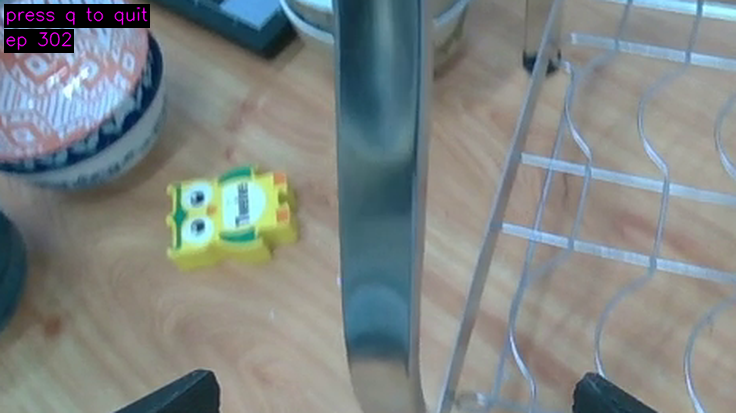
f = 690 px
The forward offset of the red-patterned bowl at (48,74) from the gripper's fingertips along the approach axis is 29 centimeters.
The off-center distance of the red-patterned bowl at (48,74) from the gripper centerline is 22 centimeters to the left.
